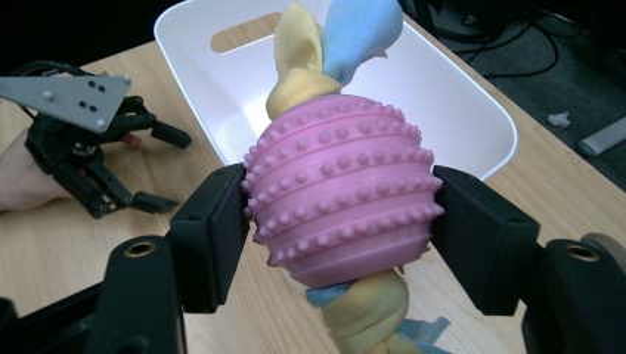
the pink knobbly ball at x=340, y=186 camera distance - 3in.
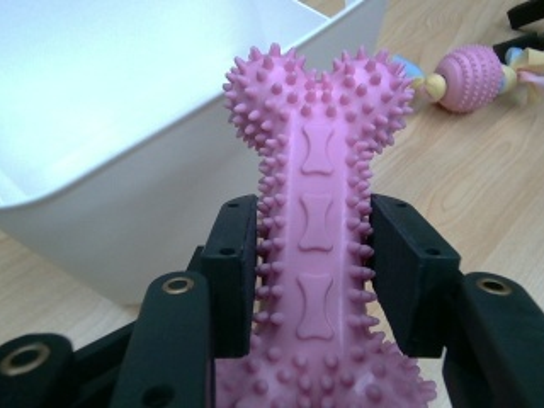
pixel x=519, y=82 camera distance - 13in.
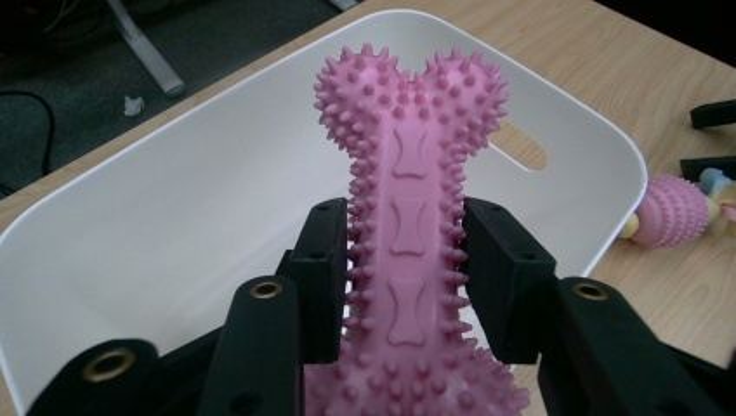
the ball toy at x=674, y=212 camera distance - 11in.
